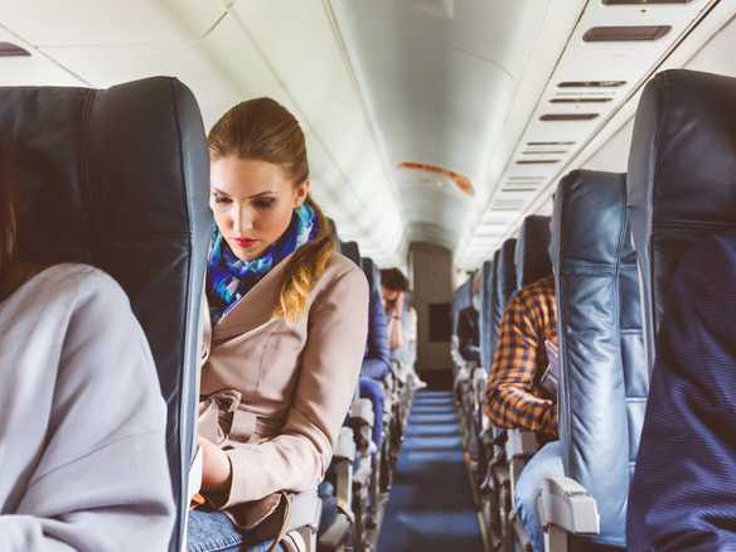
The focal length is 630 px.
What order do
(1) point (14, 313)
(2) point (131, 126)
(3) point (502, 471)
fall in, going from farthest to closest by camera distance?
1. (3) point (502, 471)
2. (2) point (131, 126)
3. (1) point (14, 313)

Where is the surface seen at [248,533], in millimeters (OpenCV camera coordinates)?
(-314, 682, 1692)

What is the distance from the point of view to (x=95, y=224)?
1397 mm

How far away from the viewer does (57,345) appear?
104cm

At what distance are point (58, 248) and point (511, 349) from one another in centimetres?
204

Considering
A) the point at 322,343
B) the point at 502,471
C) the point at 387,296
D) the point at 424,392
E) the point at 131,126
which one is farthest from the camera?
the point at 424,392

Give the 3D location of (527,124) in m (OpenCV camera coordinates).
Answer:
(1.29, -1.23, 5.05)

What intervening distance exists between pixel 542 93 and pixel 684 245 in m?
3.25

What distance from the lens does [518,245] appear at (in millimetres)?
3387

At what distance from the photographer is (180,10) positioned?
3265 mm

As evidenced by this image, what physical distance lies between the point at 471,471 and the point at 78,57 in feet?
16.1

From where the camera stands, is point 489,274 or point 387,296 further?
point 387,296

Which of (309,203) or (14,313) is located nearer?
(14,313)

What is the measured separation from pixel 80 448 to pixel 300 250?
112cm

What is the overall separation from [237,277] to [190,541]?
830mm

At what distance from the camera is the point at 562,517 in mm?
1812

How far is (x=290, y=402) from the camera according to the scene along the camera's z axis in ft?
6.30

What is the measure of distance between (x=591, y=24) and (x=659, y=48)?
1.91ft

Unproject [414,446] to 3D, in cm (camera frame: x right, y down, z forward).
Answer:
(58, 213, 786)

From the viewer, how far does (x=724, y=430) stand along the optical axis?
3.77ft

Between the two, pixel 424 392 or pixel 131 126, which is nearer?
pixel 131 126

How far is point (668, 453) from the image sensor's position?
1.16 meters

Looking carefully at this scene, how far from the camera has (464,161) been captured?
345 inches
